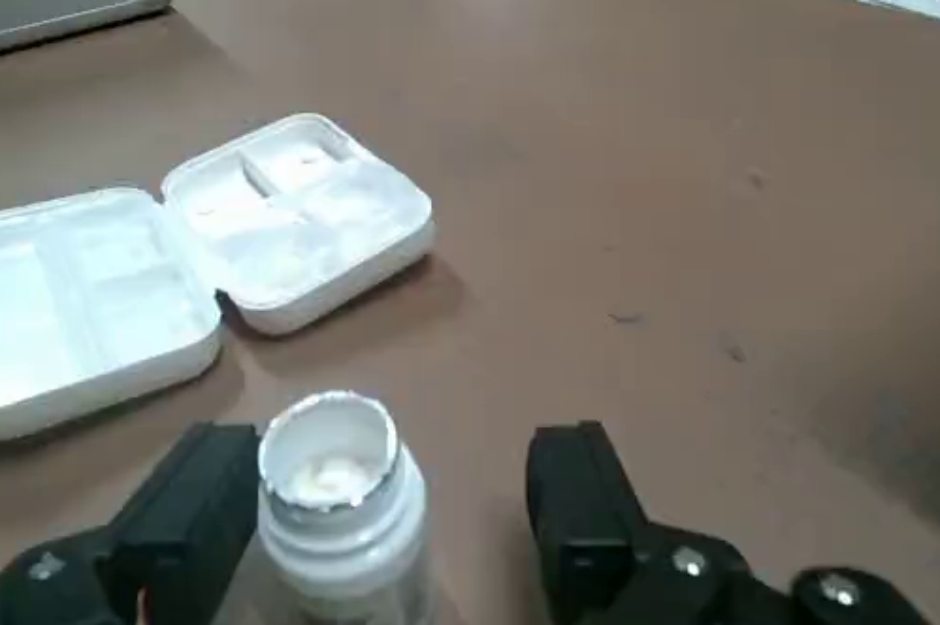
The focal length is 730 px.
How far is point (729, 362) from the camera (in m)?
0.217
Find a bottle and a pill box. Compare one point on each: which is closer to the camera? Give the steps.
Bottle: at (328, 512), depth ~ 12.8 cm
Pill box: at (157, 255), depth ~ 25.6 cm
Depths: 12.8 < 25.6
Closer to the camera: bottle
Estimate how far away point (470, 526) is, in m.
0.178
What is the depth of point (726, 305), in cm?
23.8
